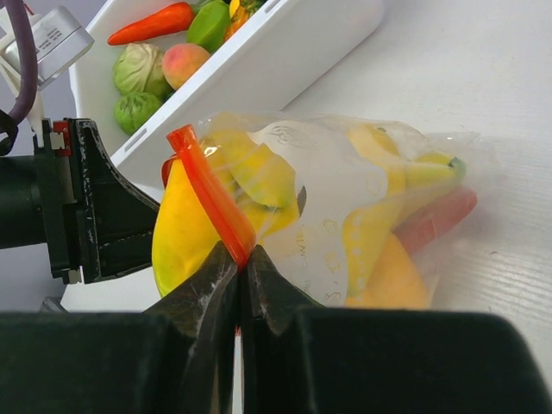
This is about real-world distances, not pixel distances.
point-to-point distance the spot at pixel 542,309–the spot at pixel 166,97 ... 55.7 cm
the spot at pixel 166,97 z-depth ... 60.5 cm
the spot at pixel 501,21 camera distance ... 37.1 cm
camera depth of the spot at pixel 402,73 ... 41.3 cm
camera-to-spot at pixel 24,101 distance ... 18.8 cm
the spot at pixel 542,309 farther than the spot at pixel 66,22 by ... 10.1 cm
